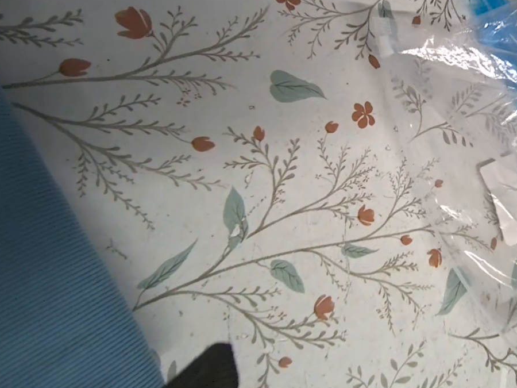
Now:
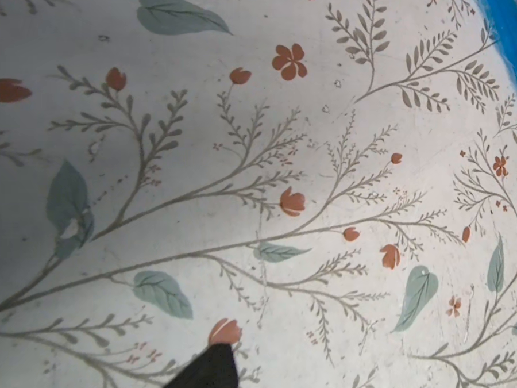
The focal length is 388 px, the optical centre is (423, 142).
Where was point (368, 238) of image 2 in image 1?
[418, 243]
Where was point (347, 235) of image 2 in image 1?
[403, 240]
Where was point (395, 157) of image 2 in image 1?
[438, 183]
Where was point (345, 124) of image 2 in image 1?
[401, 158]
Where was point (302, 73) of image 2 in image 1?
[371, 122]
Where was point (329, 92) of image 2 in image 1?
[390, 135]
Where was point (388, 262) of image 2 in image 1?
[433, 262]
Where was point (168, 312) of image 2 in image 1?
[290, 288]
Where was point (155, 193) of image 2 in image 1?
[282, 208]
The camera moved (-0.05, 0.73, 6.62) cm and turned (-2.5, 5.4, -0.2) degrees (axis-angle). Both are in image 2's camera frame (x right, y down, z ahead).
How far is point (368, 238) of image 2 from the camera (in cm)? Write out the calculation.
In image 1: (418, 243)
Lens distortion: small, but non-square pixels can throw off triangulation
Depth ≈ 18.9 cm
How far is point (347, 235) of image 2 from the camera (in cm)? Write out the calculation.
In image 1: (403, 240)
Lens distortion: small, but non-square pixels can throw off triangulation
Depth ≈ 18.3 cm
